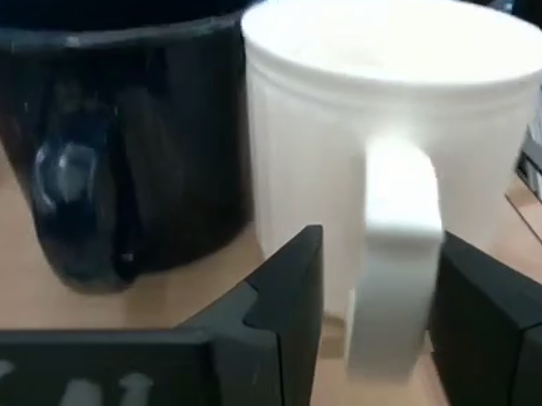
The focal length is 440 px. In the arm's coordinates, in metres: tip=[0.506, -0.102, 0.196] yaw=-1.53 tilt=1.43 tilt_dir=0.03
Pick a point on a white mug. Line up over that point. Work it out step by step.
White mug: at (378, 114)
Where the gripper would land: (366, 242)
Offset right in the picture ≈ -0.001 m
Offset up in the picture ≈ -0.001 m
Picture right, in the arm's axes = (cos(yaw), sin(yaw)) = (cos(-1.53), sin(-1.53)) = (0.041, -0.999)
Picture up, in the arm's axes = (-sin(yaw), cos(yaw)) = (0.999, 0.041)
Move = offset right × picture right + offset up × picture up = -0.001 × (0.041, -0.999) + (-0.001) × (0.999, 0.041) = (-0.001, 0.001) m
New position = tip + move = (0.506, -0.102) + (-0.001, 0.001) = (0.505, -0.101) m
Distance to move = √((-0.001)² + 0.001²) = 0.001 m
Lined up to begin with (within 0.02 m)? 0.001 < 0.02, so yes
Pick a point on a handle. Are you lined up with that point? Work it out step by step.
Handle: at (84, 215)
Where the gripper would land: (366, 242)
Offset right in the picture ≈ -0.068 m
Offset up in the picture ≈ -0.002 m
Picture right, in the arm's axes = (cos(yaw), sin(yaw)) = (cos(-1.53), sin(-1.53)) = (0.041, -0.999)
Picture up, in the arm's axes = (-sin(yaw), cos(yaw)) = (0.999, 0.041)
Move = offset right × picture right + offset up × picture up = -0.068 × (0.041, -0.999) + (-0.002) × (0.999, 0.041) = (-0.005, 0.068) m
New position = tip + move = (0.506, -0.102) + (-0.005, 0.068) = (0.501, -0.034) m
Distance to move = √((-0.005)² + 0.068²) = 0.068 m
Lined up (within 0.02 m)? 0.068 ≥ 0.02, so no
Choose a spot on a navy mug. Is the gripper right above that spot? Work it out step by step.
Navy mug: at (102, 50)
Where the gripper would land: (366, 242)
Offset right in the picture ≈ -0.069 m
Offset up in the picture ≈ 0.022 m
Picture right, in the arm's axes = (cos(yaw), sin(yaw)) = (cos(-1.53), sin(-1.53)) = (0.041, -0.999)
Picture up, in the arm's axes = (-sin(yaw), cos(yaw)) = (0.999, 0.041)
Move = offset right × picture right + offset up × picture up = -0.069 × (0.041, -0.999) + 0.022 × (0.999, 0.041) = (0.019, 0.070) m
New position = tip + move = (0.506, -0.102) + (0.019, 0.070) = (0.525, -0.032) m
Distance to move = √(0.019² + 0.070²) = 0.073 m
Lined up (within 0.02 m)? 0.073 ≥ 0.02, so no
